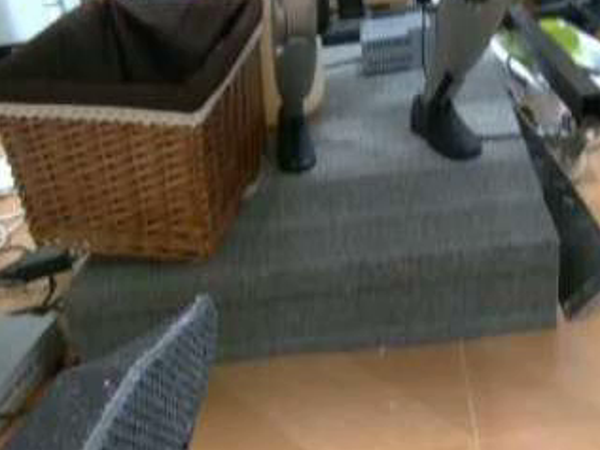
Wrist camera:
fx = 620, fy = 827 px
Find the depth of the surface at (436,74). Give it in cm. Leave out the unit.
114.1
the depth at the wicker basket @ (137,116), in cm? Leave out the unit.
95.0
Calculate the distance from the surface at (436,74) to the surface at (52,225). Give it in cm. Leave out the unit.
68.1
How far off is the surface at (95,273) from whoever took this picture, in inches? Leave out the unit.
42.7
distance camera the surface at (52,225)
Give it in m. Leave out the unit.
1.057
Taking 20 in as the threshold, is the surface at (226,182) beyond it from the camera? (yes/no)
Yes
